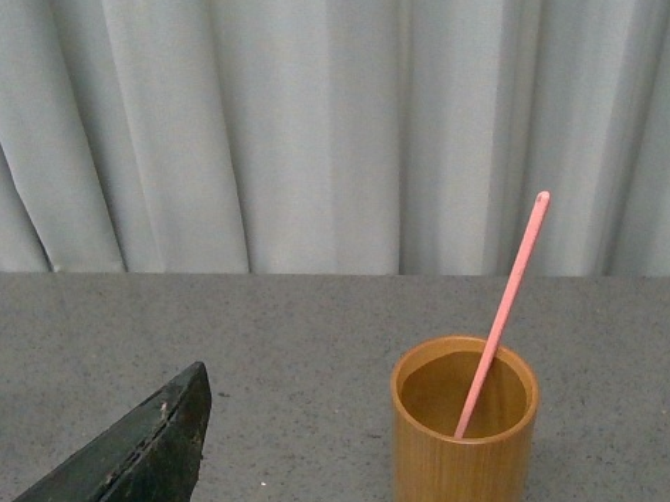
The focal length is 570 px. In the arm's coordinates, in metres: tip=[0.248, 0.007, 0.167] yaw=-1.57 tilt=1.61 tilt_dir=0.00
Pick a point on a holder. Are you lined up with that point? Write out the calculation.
Holder: pixel (464, 485)
Spot straight below the gripper: below the image
Error right in the image ≈ 0.029 m
Error up in the image ≈ 0.125 m
Image right, in the arm's axes = (cos(yaw), sin(yaw)) = (cos(-1.57), sin(-1.57)) = (0.001, -1.000)
Image up, in the arm's axes = (-sin(yaw), cos(yaw)) = (1.000, 0.001)
Move = error right × image right + error up × image up = 0.029 × (0.001, -1.000) + 0.125 × (1.000, 0.001) = (0.125, -0.029) m
Target = tip + move = (0.248, 0.007) + (0.125, -0.029) = (0.373, -0.022) m
Distance to move = √(0.125² + (-0.029)²) = 0.128 m
Lined up (within 0.02 m)? 0.128 ≥ 0.02, so no
